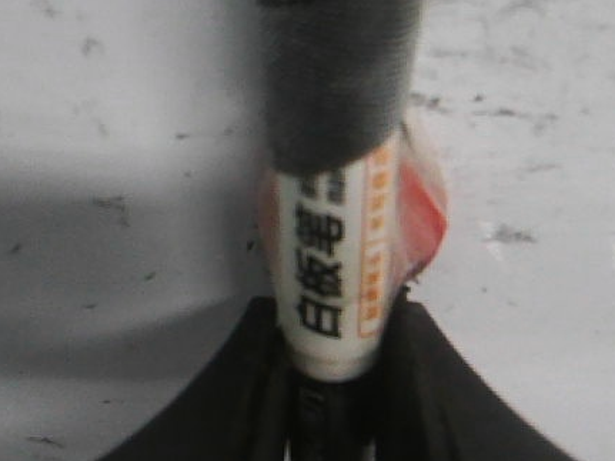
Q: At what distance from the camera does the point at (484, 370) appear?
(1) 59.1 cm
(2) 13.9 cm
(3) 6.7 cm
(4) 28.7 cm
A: (2) 13.9 cm
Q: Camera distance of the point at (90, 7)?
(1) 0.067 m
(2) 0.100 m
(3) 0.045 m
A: (2) 0.100 m
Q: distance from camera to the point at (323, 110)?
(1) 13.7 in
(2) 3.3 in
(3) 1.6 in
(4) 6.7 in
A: (2) 3.3 in
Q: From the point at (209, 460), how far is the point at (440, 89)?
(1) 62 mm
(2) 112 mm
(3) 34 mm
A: (1) 62 mm
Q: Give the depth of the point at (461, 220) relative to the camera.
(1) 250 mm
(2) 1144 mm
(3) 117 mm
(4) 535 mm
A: (3) 117 mm
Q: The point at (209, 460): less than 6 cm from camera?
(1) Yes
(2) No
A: (2) No
